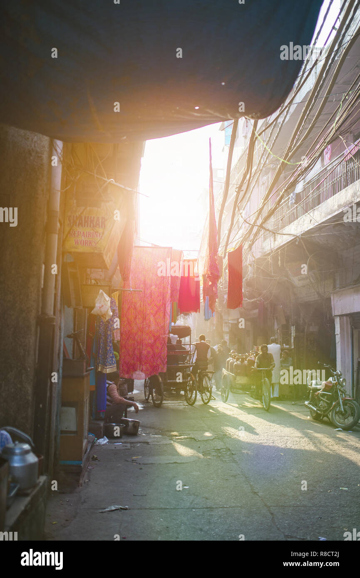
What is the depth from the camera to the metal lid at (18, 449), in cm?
326.2
